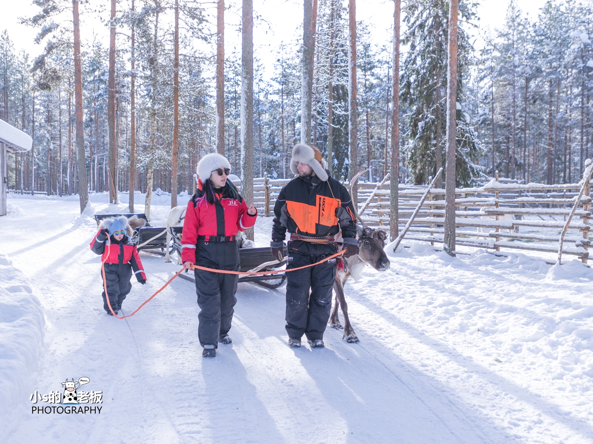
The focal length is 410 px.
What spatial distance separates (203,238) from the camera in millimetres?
4291

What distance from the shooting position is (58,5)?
740 inches

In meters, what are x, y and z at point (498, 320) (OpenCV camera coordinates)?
(2.77, 1.35, 5.50)

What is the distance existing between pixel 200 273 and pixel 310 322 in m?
1.32

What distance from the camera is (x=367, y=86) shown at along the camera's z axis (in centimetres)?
4054

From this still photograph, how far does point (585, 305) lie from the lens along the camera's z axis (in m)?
5.65

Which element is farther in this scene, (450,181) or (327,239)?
(450,181)

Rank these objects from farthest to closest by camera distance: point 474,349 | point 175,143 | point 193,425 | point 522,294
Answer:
point 175,143
point 522,294
point 474,349
point 193,425

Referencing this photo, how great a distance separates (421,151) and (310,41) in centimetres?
987

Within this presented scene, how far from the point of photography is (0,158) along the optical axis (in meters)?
18.4

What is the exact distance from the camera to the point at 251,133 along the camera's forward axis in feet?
34.6

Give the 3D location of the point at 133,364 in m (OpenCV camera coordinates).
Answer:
(-1.59, 1.39, 3.98)

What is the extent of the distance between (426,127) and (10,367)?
19146mm

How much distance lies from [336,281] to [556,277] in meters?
5.19

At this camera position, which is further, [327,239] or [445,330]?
[445,330]

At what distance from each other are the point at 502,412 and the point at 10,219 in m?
20.9

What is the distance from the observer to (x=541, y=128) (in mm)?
39438

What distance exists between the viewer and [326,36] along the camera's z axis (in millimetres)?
14776

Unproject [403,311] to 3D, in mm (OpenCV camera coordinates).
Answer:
(1631, 1359, 6120)

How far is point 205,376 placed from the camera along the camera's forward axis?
3714 mm

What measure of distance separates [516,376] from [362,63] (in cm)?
3765

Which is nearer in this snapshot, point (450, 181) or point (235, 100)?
point (450, 181)

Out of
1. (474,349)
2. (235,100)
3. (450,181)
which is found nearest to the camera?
(474,349)
